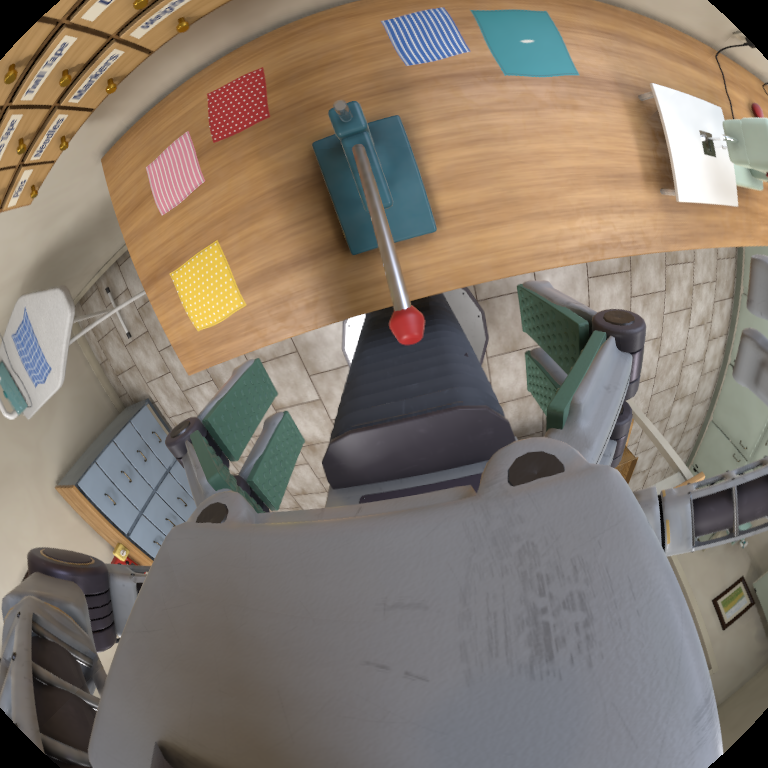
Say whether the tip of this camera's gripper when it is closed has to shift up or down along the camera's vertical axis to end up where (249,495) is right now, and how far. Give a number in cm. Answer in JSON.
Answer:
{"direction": "down", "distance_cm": 4.8}

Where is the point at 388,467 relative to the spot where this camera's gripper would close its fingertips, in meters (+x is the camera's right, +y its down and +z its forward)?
(0.002, 0.138, 0.340)

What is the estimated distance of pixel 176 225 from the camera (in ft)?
1.58

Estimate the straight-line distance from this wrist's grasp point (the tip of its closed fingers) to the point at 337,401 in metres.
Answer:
1.55

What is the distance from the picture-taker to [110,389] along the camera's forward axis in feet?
5.50

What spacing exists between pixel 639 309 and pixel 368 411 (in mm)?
1735

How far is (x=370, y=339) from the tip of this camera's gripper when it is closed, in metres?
0.64

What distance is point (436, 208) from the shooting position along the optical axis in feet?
1.56

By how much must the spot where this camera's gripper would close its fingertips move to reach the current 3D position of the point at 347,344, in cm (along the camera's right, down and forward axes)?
(-15.1, -15.3, 106.4)

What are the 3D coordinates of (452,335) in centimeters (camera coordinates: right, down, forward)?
(15.2, -10.8, 65.6)

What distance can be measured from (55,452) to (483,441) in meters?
2.42

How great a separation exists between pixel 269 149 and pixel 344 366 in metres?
1.18

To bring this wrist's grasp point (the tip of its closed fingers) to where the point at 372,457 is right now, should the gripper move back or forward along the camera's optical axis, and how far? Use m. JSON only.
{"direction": "forward", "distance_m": 0.330}

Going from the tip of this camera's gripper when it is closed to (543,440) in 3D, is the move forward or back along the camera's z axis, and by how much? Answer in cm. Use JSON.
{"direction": "back", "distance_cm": 8.8}

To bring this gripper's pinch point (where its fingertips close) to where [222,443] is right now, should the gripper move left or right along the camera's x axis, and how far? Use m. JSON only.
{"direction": "left", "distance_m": 0.062}

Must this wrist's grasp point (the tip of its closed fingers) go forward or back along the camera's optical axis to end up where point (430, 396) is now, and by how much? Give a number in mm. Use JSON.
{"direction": "forward", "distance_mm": 333}

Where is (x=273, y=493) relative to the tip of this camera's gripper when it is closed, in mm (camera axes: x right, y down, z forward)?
(-51, 50, -15)

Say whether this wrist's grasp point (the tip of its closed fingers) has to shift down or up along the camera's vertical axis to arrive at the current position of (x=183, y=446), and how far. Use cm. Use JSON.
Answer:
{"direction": "down", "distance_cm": 2.5}

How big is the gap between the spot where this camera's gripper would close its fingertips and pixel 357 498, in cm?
39.8

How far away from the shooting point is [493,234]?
491mm
